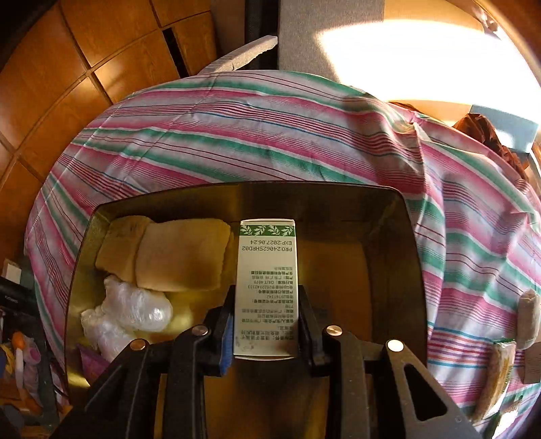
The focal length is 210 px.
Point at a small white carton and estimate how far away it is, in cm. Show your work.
Pixel: (266, 287)
Edge pixels: (235, 288), (298, 289)
Span in the image = sqrt((298 - 235)**2 + (289 - 288)**2) = 63 px
Real span ~ 3.0 cm
Depth = focal length * real span / span in the image = 210 * 3.0 / 63 = 10.0 cm
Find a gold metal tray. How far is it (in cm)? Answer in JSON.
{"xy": [411, 257], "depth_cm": 10.5}
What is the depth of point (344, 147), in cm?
20.6
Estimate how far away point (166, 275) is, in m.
0.142
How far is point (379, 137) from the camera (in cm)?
19.1
